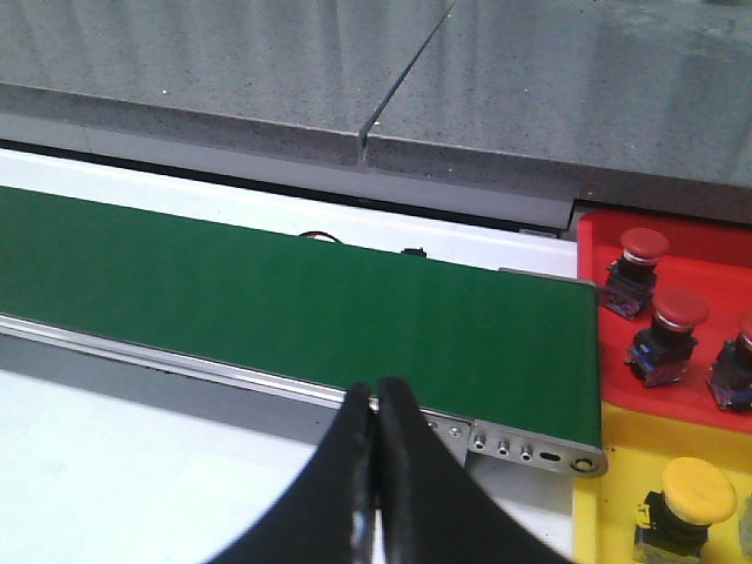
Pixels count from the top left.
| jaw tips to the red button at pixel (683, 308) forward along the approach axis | 0.289 m |
